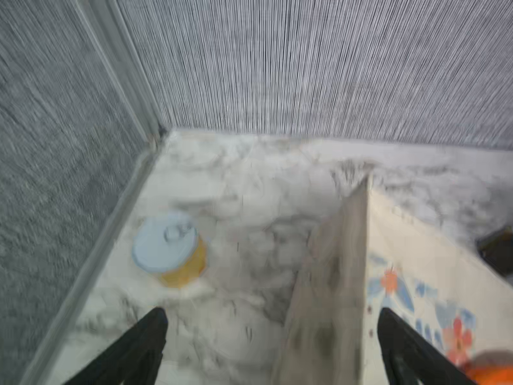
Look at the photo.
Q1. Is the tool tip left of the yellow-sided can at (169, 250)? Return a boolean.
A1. False

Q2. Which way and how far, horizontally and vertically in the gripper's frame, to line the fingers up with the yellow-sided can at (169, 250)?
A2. Go 4.3 inches left and 2.8 inches down.

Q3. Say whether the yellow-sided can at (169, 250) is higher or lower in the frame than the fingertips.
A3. In the frame, the yellow-sided can at (169, 250) appears higher than the fingertips.

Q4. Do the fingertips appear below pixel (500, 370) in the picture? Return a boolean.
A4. False.

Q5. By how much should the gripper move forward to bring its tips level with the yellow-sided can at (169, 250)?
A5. Looks like 5.0 inches.

